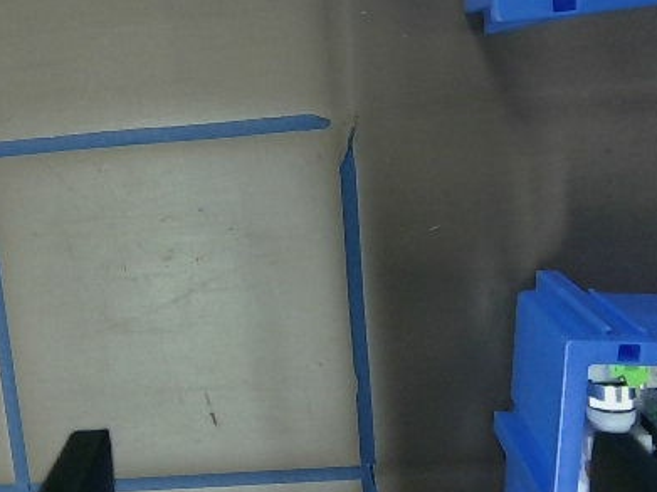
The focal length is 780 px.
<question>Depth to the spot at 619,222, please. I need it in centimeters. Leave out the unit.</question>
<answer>50.6</answer>
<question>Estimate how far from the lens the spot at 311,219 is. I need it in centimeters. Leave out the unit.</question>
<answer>50.6</answer>
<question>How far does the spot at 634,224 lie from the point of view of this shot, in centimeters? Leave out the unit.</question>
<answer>50.7</answer>
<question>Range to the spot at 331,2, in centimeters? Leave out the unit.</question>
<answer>47.7</answer>
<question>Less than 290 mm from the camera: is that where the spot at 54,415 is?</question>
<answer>no</answer>
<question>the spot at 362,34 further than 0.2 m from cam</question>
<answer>yes</answer>
